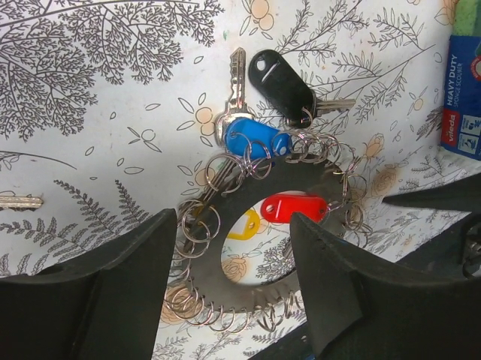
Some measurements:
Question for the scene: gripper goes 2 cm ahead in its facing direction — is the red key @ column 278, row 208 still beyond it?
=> yes
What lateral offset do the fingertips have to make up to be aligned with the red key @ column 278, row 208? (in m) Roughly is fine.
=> 0.03 m right
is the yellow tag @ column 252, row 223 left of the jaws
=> no
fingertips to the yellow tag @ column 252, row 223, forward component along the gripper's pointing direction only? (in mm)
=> 29 mm
